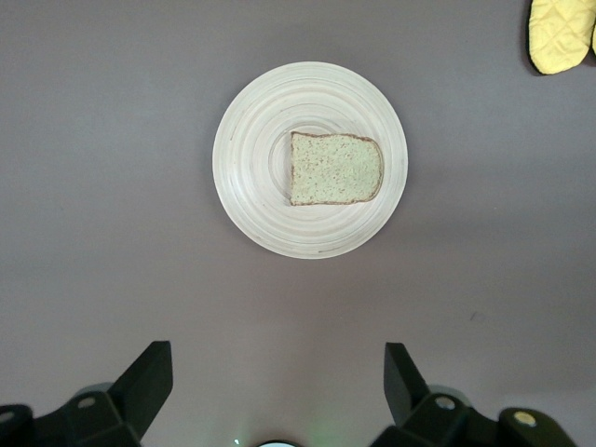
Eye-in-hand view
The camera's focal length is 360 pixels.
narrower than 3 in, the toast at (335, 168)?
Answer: no
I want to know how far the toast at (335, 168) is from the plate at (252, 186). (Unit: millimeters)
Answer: about 138 mm
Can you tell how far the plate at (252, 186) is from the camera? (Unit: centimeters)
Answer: about 59.1 cm
